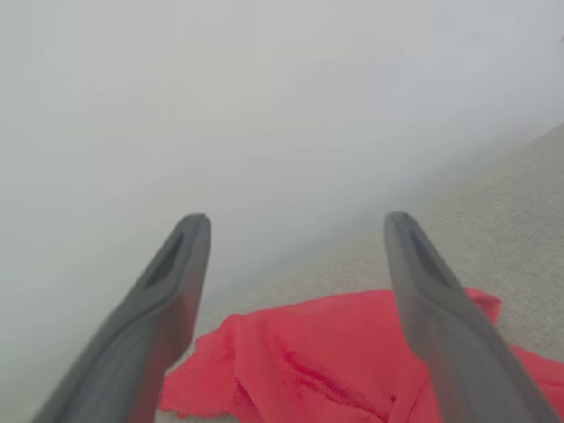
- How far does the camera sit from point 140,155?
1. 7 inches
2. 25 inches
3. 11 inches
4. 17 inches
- 4
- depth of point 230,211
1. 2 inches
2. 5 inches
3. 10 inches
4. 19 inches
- 4
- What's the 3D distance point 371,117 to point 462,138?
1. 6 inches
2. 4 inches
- 1
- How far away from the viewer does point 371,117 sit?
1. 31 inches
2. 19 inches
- 2
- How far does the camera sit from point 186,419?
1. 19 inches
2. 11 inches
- 2
